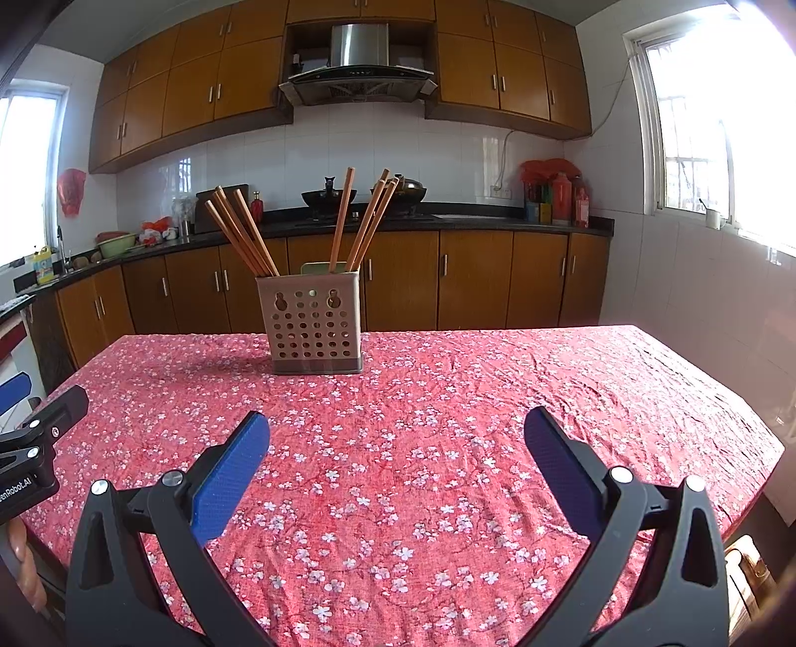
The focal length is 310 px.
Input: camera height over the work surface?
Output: It's 22.3 centimetres up.
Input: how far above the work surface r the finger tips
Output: The tips are 14.1 centimetres up.
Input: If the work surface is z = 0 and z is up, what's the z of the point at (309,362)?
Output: It's 1.9 centimetres up.
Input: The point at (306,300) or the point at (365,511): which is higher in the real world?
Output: The point at (306,300) is higher.
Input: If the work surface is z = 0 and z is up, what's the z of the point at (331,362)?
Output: It's 1.8 centimetres up.
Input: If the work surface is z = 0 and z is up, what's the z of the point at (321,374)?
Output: It's 0.0 centimetres up.
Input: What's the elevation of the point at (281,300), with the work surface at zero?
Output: It's 11.1 centimetres up.
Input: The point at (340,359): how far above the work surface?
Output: Its height is 2.3 centimetres.
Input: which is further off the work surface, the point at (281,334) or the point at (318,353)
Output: It's the point at (281,334).
